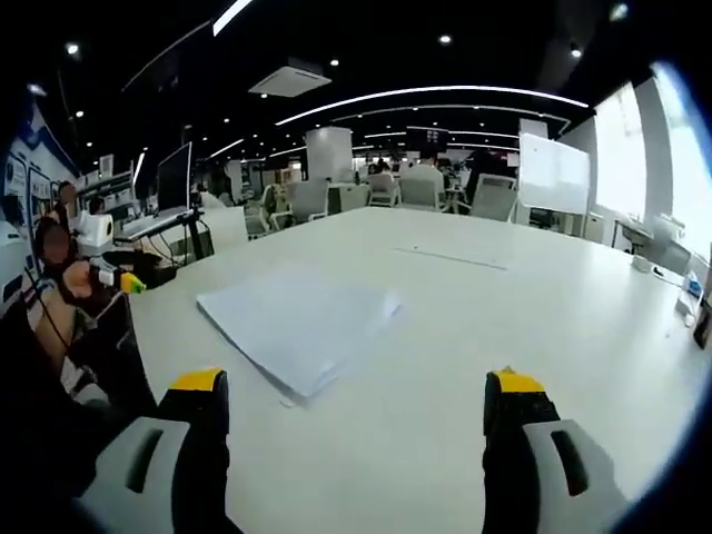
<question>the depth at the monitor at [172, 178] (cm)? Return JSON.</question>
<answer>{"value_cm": 63.5}</answer>
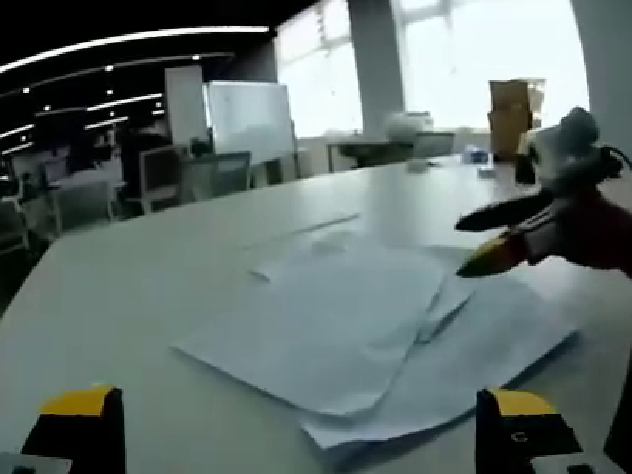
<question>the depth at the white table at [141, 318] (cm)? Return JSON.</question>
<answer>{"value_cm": 35.1}</answer>
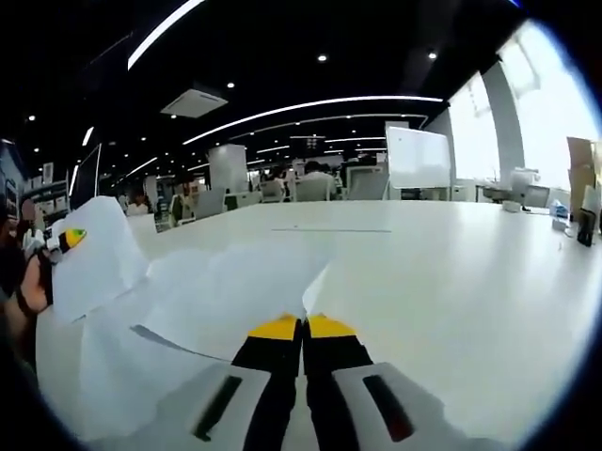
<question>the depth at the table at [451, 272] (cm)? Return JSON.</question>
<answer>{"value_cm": 19.7}</answer>
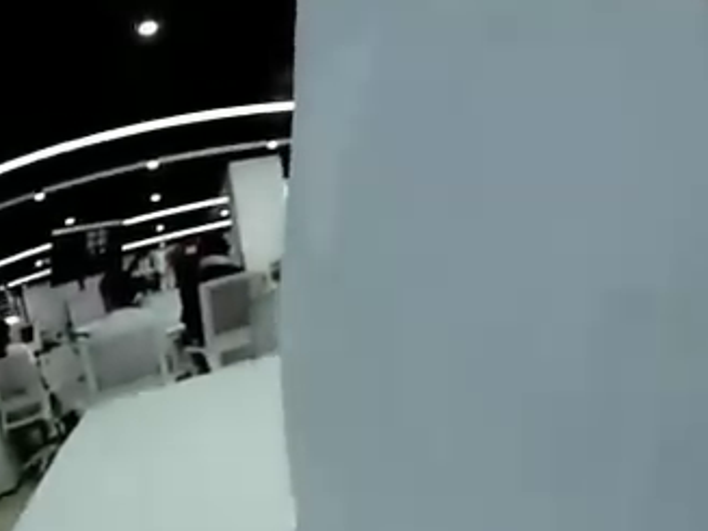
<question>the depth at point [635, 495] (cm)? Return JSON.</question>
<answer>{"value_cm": 15.2}</answer>
